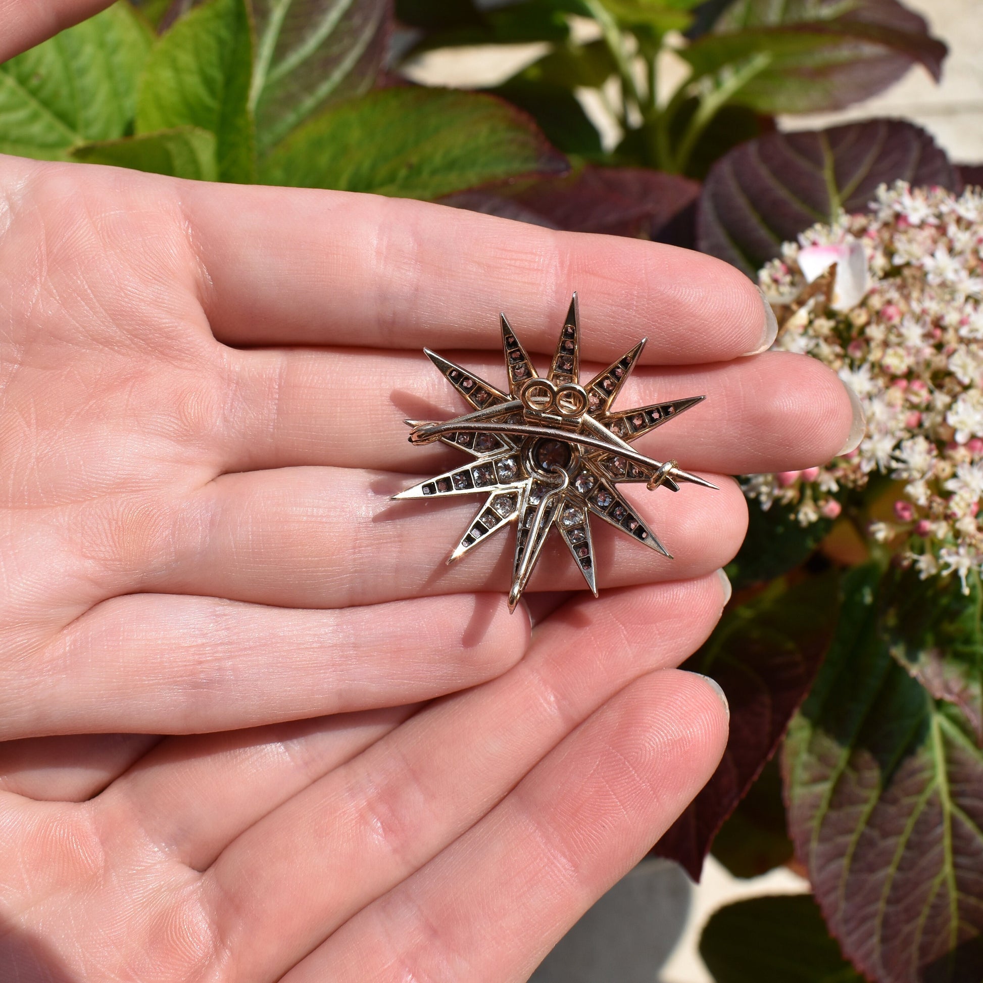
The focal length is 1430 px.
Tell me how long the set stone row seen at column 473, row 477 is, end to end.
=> 1.5 cm
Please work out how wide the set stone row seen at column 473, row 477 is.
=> 0.3 cm
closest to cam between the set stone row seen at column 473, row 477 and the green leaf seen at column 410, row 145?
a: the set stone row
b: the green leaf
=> a
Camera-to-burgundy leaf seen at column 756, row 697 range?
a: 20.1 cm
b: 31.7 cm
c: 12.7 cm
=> a
